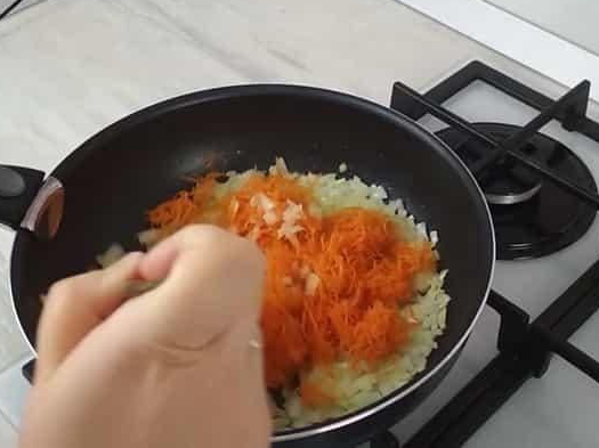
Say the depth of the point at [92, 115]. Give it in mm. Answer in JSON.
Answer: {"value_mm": 912}
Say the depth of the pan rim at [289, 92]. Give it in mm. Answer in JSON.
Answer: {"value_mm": 839}
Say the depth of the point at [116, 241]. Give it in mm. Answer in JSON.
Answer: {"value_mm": 815}
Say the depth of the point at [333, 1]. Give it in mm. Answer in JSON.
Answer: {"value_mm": 1007}
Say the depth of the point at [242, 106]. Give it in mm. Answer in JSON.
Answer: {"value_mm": 844}
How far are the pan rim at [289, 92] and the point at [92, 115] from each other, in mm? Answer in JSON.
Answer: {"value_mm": 141}
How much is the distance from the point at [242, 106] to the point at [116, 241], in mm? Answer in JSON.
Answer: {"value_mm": 104}
